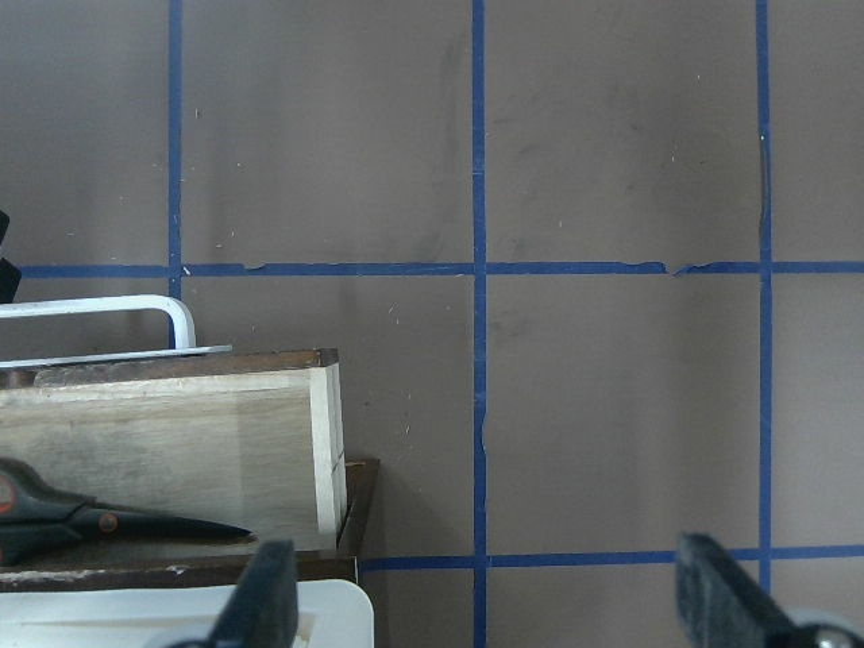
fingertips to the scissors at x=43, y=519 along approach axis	6.9 inches.
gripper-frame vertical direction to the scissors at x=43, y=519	Down.
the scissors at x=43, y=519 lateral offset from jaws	Left: 9.0 inches.
